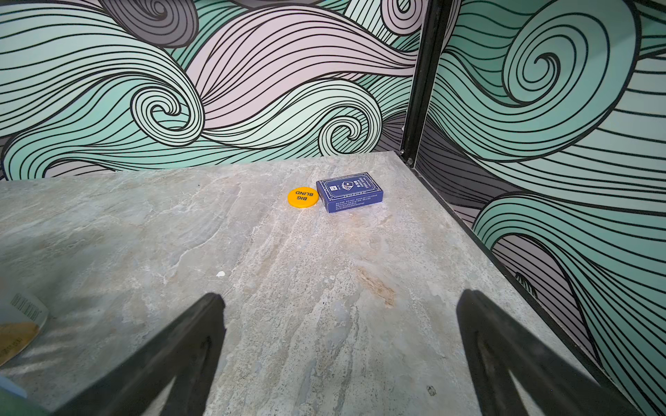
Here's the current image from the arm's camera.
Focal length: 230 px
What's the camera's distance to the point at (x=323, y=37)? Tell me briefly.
41.8 centimeters.
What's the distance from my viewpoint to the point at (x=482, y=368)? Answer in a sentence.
The point at (x=482, y=368) sits about 7.3 centimeters away.
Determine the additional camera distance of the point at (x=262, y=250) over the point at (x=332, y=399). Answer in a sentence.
The point at (x=262, y=250) is farther by 13.2 centimeters.
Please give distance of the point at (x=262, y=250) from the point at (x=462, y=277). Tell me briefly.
Just about 25.7 centimeters.
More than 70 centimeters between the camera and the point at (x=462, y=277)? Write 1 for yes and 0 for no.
0
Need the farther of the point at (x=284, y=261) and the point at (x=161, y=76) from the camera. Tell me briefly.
Probably the point at (x=161, y=76).
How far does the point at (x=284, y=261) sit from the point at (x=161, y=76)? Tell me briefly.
Just about 36.2 centimeters.
